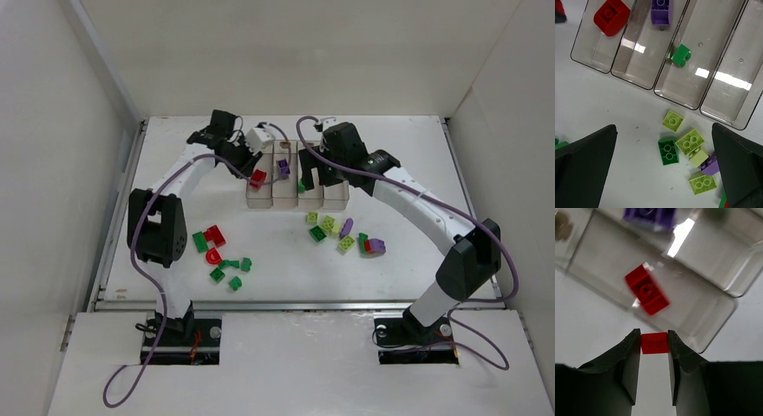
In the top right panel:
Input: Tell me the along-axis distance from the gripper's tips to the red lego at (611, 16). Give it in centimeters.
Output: Approximately 22.5 centimeters.
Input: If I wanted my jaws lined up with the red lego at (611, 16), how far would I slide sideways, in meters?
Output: Left 0.094 meters.
